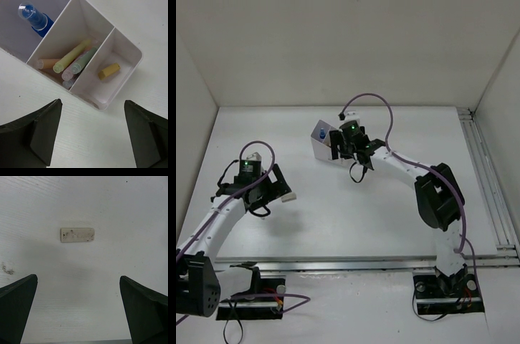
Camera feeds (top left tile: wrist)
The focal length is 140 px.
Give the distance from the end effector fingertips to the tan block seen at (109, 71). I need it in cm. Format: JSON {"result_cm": 8.9}
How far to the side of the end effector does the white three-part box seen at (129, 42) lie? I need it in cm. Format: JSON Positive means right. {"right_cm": 4.5}
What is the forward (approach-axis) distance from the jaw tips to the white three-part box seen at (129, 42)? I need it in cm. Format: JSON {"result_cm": 6.7}
